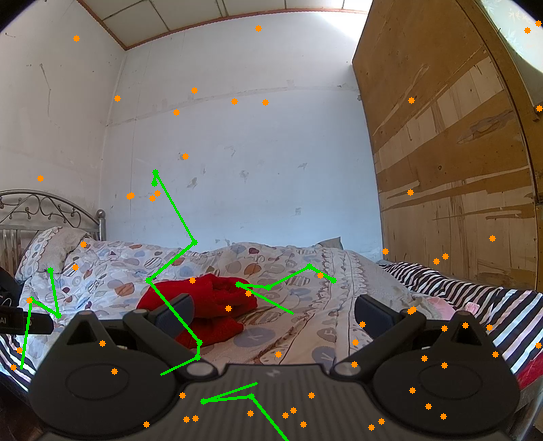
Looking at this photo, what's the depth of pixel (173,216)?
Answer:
1.86 m from the camera.
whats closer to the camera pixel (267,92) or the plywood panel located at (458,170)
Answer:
That's the plywood panel located at (458,170).
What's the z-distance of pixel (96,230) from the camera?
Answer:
About 1.81 m.
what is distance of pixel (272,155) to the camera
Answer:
It's roughly 1.81 m from the lens.
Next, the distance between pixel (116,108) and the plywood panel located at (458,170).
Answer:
Straight line: 2.76 m.
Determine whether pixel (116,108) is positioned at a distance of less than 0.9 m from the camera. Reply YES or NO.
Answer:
NO
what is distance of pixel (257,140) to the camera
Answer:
That's 1.82 m.
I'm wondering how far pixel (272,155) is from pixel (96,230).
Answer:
Somewhere around 1.63 m.
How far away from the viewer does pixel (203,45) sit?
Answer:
Approximately 1.86 m.
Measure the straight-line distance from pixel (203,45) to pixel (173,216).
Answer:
Around 1.70 m, point to point.
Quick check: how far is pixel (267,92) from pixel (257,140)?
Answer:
I get 0.44 m.
